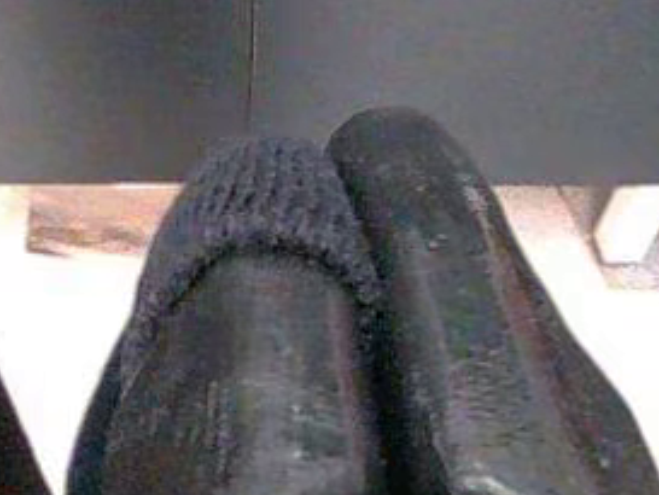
Is the surface at (481, 196) at a shallower depth than the surface at (177, 54)? Write 1 for yes and 0 for no. 1
Along the viewing direction, how far away is the surface at (290, 201)? 2.8 in
How distant is the surface at (201, 363) from the surface at (290, 201)? 0.6 in
For this image, determine the depth of the surface at (225, 42). 24.7 in
Would you say the surface at (201, 363) sits under 5 in away from the camera? Write 1 for yes and 0 for no. 1
From this vantage point, how far off is the surface at (298, 261)? 2.6 in
